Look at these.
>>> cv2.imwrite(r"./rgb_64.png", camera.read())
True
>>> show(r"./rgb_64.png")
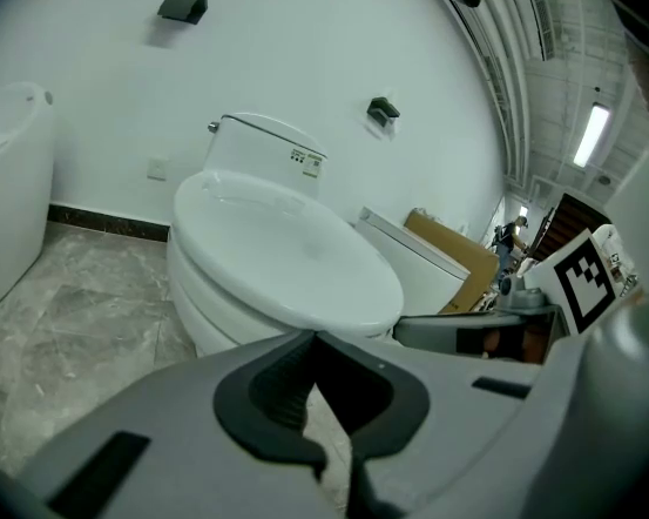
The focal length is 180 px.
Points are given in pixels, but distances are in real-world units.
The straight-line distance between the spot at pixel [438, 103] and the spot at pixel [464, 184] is 4 ft.
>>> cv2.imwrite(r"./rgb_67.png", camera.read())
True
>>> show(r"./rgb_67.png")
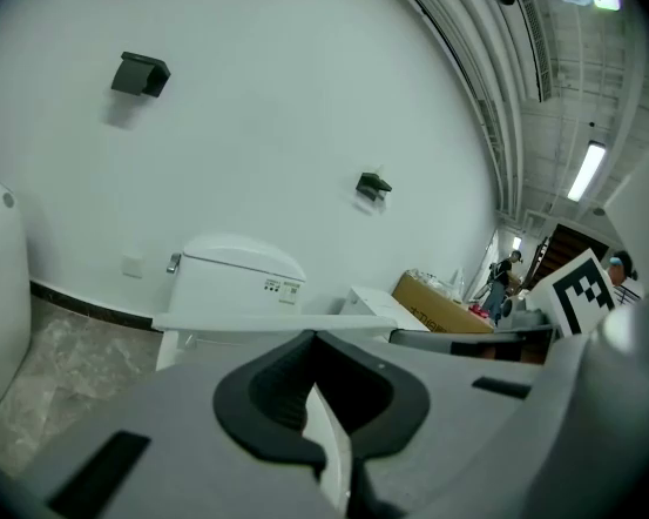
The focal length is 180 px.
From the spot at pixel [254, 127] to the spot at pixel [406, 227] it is 4 ft.
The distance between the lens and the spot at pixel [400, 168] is 3 ft.
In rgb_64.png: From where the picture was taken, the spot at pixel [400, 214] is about 5 ft away.
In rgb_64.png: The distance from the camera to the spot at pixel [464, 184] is 6 ft.
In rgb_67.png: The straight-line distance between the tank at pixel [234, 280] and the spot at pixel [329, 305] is 3 ft.
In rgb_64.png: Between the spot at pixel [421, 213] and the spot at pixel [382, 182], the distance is 2 ft.
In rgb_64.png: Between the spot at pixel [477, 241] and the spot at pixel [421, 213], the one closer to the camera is the spot at pixel [421, 213].
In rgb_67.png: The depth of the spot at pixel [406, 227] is 4 ft.
